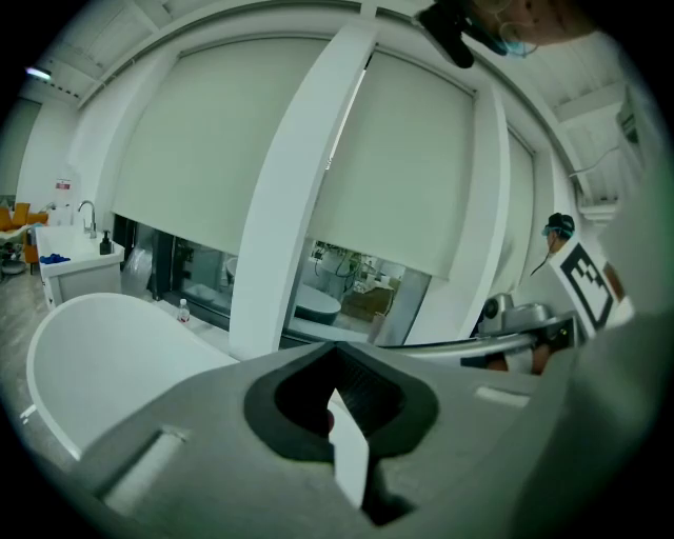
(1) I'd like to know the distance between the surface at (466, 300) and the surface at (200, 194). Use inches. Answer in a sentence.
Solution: A string stretched from the surface at (466, 300) to the surface at (200, 194) would measure 56.5 inches.
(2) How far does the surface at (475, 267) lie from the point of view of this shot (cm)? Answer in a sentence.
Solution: Looking through the camera, the surface at (475, 267) is about 67.8 centimetres away.
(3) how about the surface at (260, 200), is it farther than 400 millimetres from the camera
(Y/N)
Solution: Y
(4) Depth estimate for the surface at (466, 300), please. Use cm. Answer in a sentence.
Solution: The surface at (466, 300) is at a depth of 69.2 centimetres.
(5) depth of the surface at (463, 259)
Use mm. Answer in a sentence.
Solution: Along the camera's viewing axis, the surface at (463, 259) is 711 millimetres out.
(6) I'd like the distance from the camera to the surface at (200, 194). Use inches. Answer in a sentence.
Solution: From the lens, the surface at (200, 194) is about 23.0 inches away.
